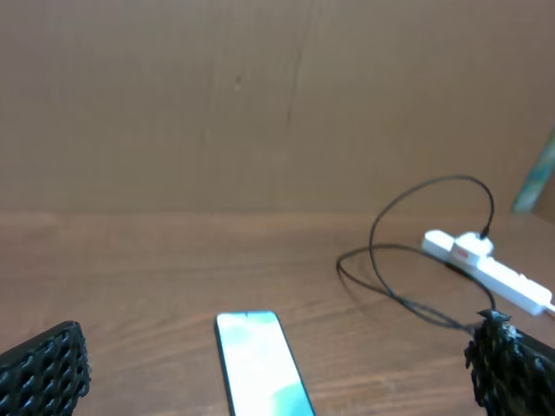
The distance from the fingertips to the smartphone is 0.30 m.
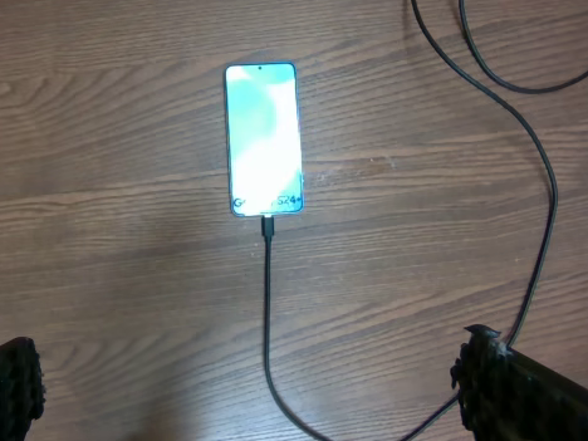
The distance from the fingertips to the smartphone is 0.34 m.
